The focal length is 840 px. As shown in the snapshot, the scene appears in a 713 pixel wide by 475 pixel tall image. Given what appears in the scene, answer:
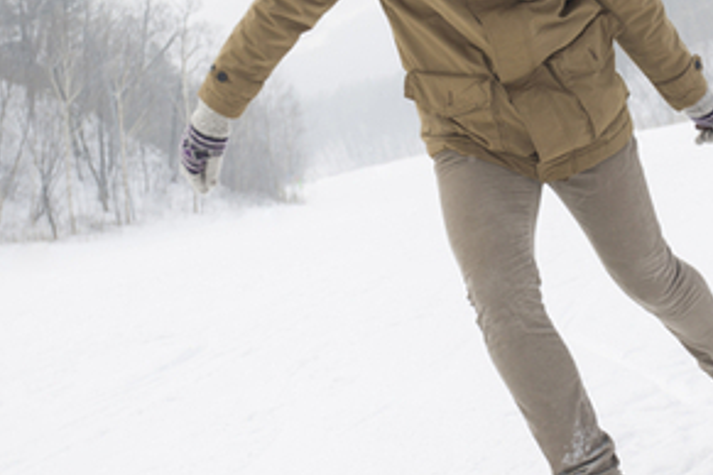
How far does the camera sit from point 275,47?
2517 mm

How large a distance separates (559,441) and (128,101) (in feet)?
119

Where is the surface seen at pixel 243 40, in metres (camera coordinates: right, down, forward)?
(-0.32, -0.57, 2.47)

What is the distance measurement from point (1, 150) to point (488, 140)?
31285 millimetres

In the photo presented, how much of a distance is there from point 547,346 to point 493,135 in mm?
602

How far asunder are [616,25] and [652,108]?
4820 centimetres

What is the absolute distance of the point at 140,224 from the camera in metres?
30.1

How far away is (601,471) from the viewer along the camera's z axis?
2303 mm

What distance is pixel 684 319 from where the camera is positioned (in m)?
2.54

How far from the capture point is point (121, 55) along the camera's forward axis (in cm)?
3545

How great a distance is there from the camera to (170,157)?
3651 cm

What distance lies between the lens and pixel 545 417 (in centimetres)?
231

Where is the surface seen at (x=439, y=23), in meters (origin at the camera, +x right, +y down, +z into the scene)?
(0.24, -0.61, 2.37)

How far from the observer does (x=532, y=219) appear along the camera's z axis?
2467mm

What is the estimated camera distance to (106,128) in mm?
35406

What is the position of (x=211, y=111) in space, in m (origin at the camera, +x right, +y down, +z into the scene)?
(-0.41, -0.37, 2.52)
